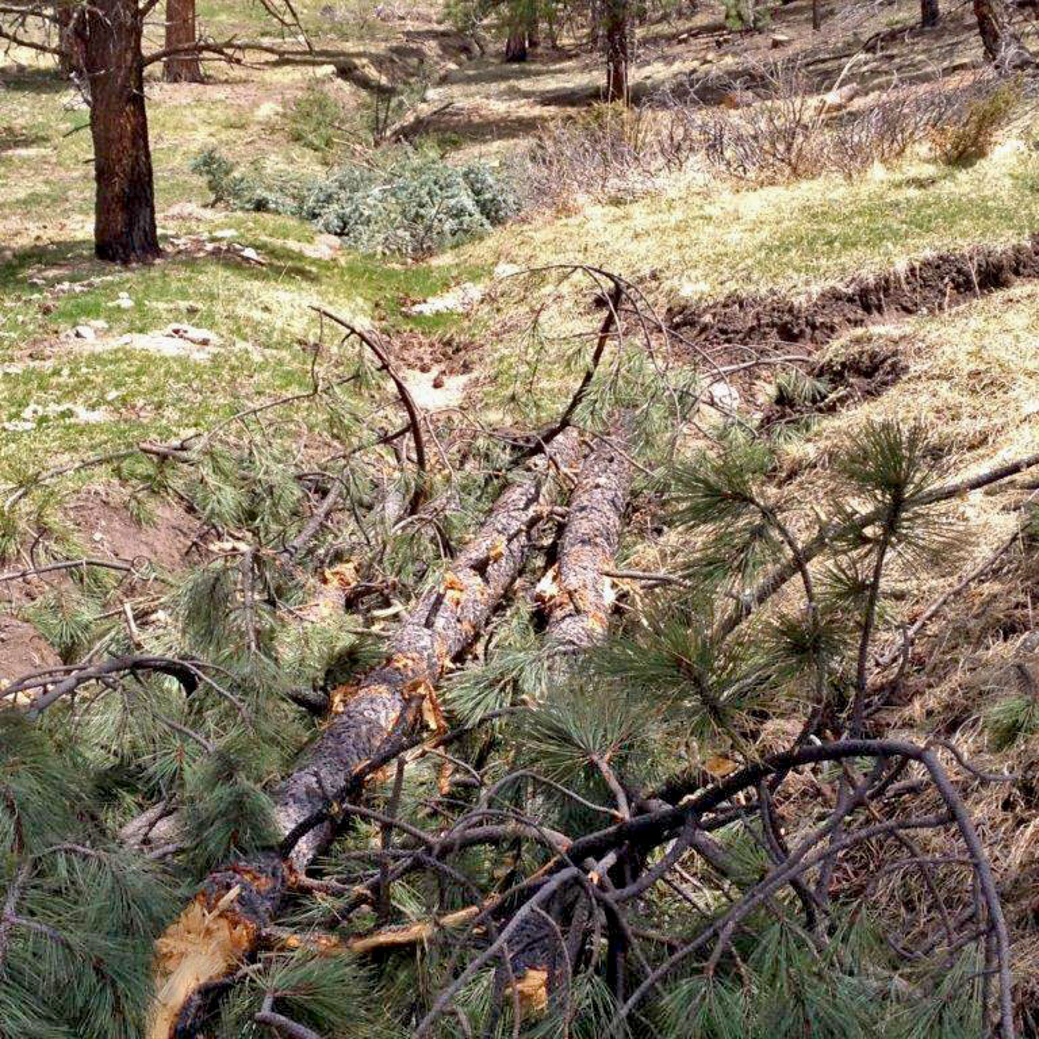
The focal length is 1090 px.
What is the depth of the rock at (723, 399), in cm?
683.6
